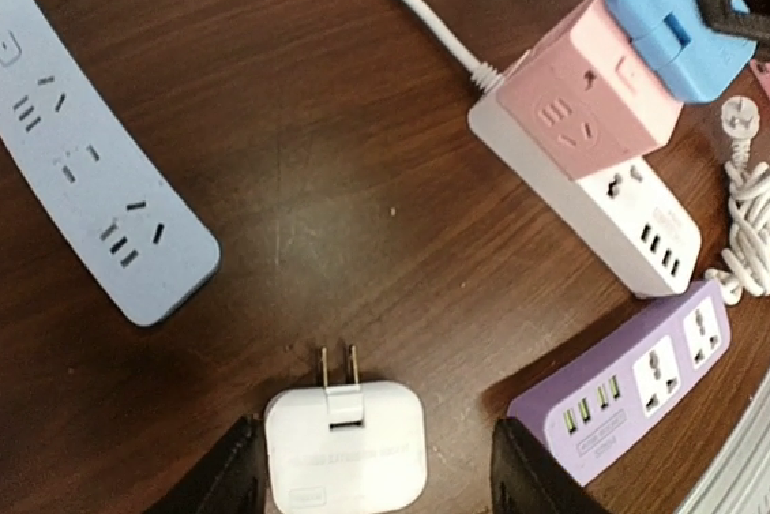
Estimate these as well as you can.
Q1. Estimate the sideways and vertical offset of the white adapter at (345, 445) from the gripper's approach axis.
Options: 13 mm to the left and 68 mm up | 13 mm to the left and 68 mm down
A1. 13 mm to the left and 68 mm down

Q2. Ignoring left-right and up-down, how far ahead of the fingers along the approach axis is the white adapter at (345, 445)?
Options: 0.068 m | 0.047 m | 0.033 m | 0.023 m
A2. 0.047 m

